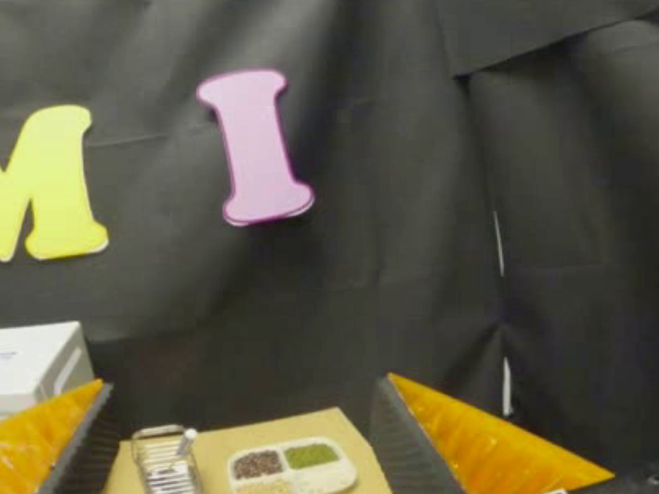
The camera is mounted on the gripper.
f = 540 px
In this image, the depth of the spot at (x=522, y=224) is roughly 99 centimetres.
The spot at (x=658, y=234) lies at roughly 70 centimetres from the camera.
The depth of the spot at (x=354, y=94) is 100 centimetres.
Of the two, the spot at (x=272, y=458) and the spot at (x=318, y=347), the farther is the spot at (x=318, y=347).
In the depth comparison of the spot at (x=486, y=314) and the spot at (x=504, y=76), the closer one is the spot at (x=504, y=76).
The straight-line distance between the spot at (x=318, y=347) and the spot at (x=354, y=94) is 56 centimetres.
